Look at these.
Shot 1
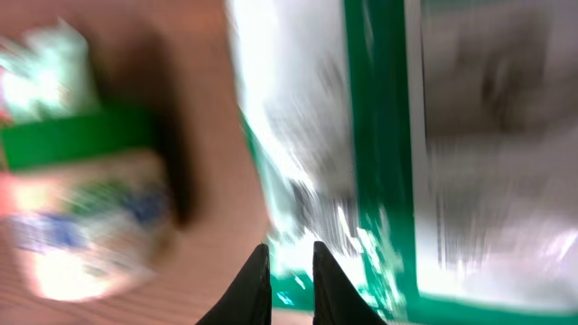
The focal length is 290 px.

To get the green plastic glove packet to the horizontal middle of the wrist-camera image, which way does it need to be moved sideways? left
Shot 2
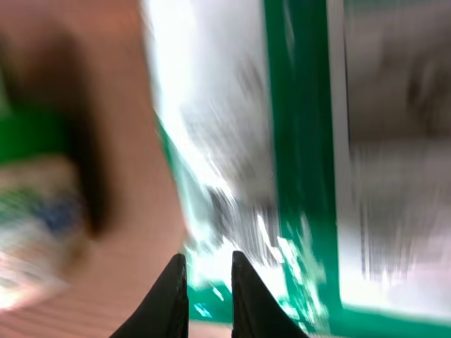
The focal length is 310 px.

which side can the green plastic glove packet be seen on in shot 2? right
